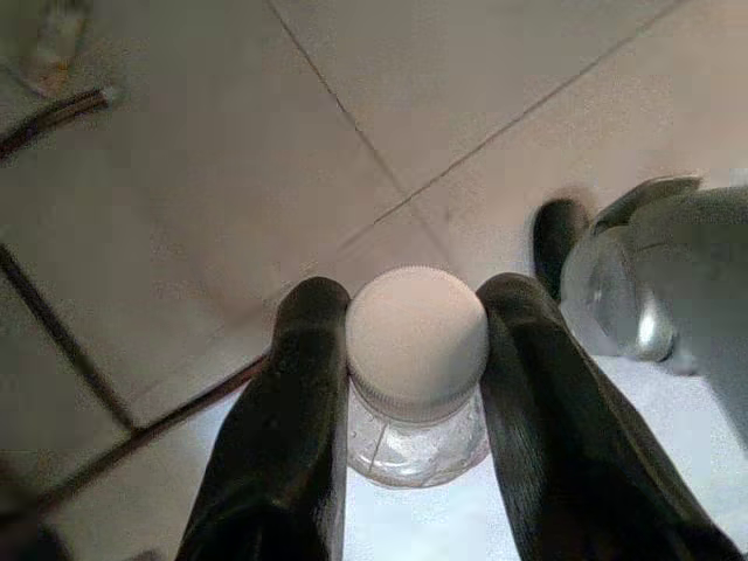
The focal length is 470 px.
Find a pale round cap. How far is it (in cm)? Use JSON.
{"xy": [416, 324], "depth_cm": 8.5}
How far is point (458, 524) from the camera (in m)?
0.69
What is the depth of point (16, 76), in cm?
64.5
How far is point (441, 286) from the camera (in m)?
0.09
